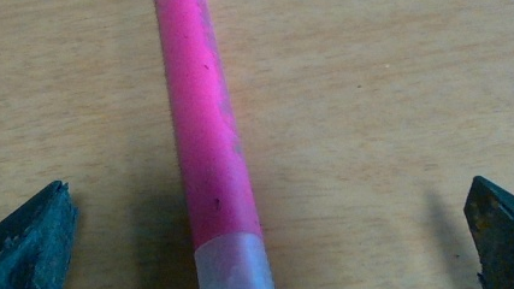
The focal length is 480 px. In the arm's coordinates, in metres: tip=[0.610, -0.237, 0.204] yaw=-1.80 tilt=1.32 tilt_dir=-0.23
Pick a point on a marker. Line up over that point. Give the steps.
Marker: at (206, 123)
Going straight down, the gripper lands at: (257, 215)
Offset right in the picture ≈ -0.011 m
Offset up in the picture ≈ 0.023 m
Picture right, in the arm's axes = (cos(yaw), sin(yaw)) = (cos(-1.80), sin(-1.80)) = (-0.227, -0.974)
Picture up, in the arm's axes = (-sin(yaw), cos(yaw)) = (0.974, -0.227)
Move = offset right * picture right + offset up * picture up = -0.011 * (-0.227, -0.974) + 0.023 * (0.974, -0.227) = (0.025, 0.005) m
Target = tip + move = (0.610, -0.237) + (0.025, 0.005) = (0.635, -0.232) m
Length of the move = sqrt(0.025^2 + 0.005^2) = 0.025 m
Lined up before moving (within 0.02 m)? 0.025 >= 0.02, so no
